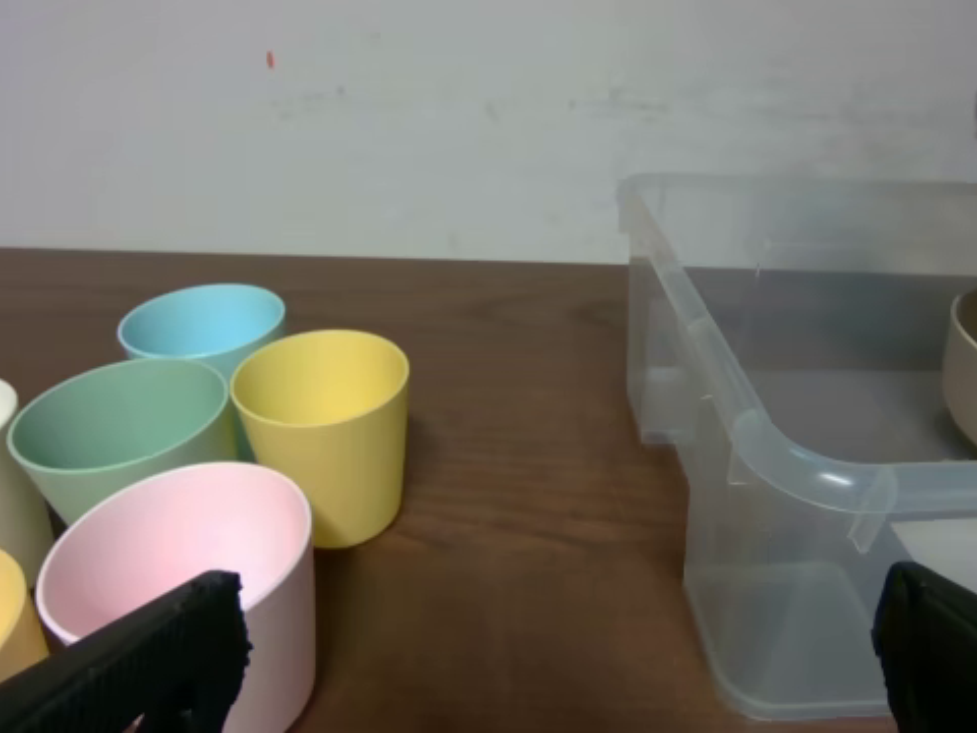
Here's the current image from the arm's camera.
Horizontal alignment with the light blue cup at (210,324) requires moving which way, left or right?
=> Left
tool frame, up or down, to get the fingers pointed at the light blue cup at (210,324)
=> Down
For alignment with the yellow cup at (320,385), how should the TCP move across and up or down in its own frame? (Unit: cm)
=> Left by 11.4 cm, down by 8.2 cm
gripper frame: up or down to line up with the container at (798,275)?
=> Down
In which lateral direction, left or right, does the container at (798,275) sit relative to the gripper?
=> Right
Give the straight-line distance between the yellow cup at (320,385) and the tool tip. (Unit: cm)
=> 26.3 cm
